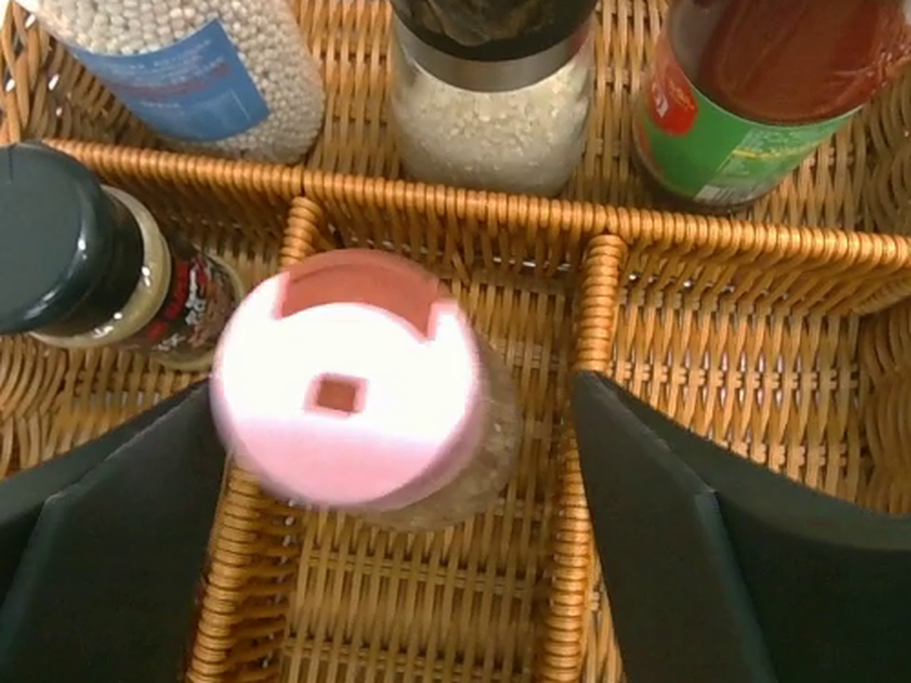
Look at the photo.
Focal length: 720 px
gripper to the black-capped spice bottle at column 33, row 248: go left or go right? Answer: The answer is left.
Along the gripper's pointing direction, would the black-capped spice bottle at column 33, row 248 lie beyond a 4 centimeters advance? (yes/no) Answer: No.
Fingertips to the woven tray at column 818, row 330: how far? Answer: 15.2 centimeters in a straight line.
